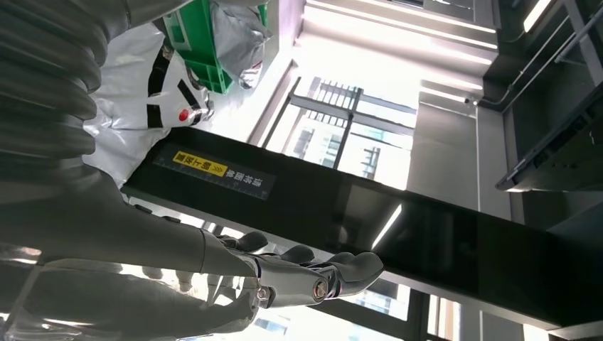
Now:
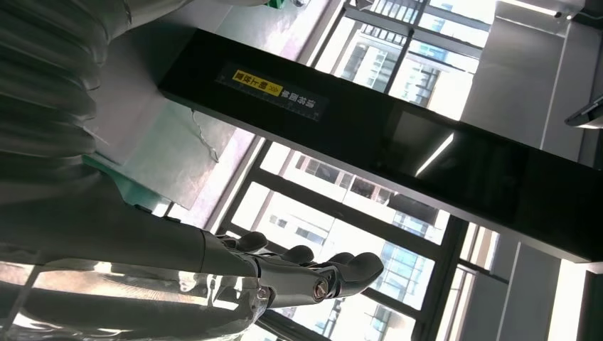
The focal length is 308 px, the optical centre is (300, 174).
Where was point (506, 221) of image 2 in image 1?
[470, 291]
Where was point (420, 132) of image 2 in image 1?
[371, 205]
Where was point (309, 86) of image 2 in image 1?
[256, 165]
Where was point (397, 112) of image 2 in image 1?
[347, 186]
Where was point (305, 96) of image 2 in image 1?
[251, 175]
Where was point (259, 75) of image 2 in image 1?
[202, 156]
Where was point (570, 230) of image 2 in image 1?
[531, 294]
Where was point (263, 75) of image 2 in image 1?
[206, 156]
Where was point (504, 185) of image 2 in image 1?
[460, 252]
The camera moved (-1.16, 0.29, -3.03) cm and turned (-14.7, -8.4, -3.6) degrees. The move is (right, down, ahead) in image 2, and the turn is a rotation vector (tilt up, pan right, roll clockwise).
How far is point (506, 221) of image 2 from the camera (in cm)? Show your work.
Match in image 1: (470, 291)
Lens distortion: small
Corrected for the turn = (470, 291) rotated by (14.7, 8.4, 3.6) degrees = (514, 225)
Shift in x = 514 − 506 = 8 px, too small to triangulate
Depth ≈ 45.5 cm
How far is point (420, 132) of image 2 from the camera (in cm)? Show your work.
Match in image 1: (371, 205)
Lens distortion: small
Corrected for the turn = (371, 205) rotated by (14.7, 8.4, 3.6) degrees = (422, 131)
Shift in x = 422 − 420 = 2 px, too small to triangulate
Depth ≈ 50.7 cm
